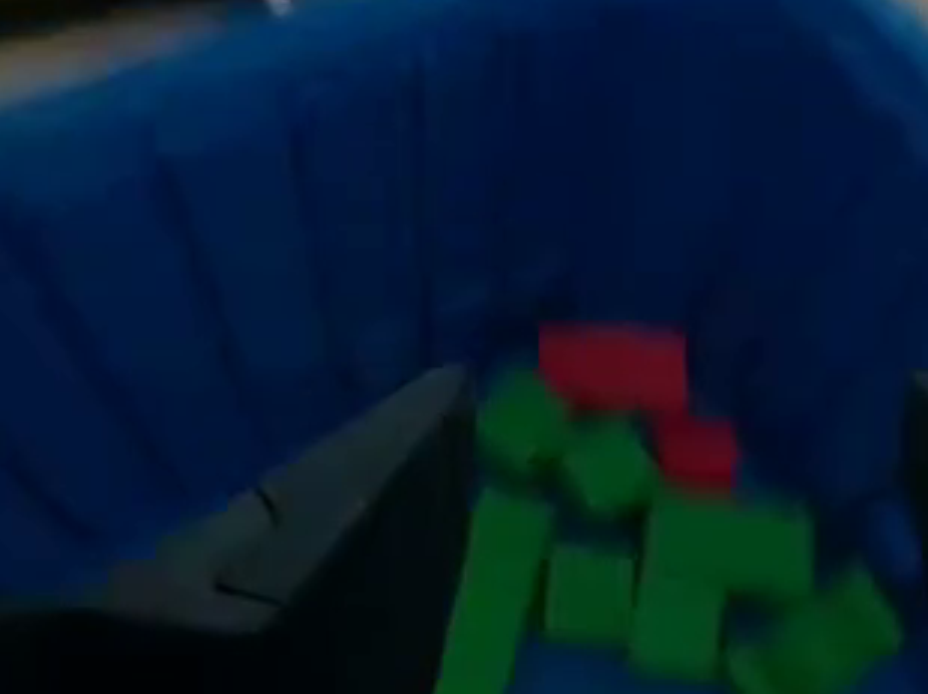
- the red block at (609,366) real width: 1.3 inches
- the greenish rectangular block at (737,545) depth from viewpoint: 13.6 inches
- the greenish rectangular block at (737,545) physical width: 1.2 inches
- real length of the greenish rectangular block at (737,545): 2.3 inches
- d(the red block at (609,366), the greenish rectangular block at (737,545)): 3.3 inches
